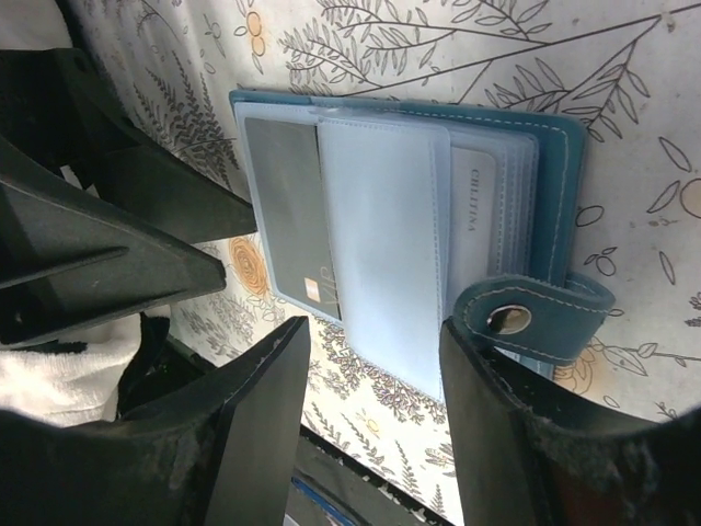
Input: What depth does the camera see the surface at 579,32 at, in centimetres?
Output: 10.4 cm
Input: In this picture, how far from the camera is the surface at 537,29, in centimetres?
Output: 11.1 cm
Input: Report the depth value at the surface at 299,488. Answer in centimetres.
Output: 35.8 cm
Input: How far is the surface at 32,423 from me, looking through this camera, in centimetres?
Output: 3.8 cm
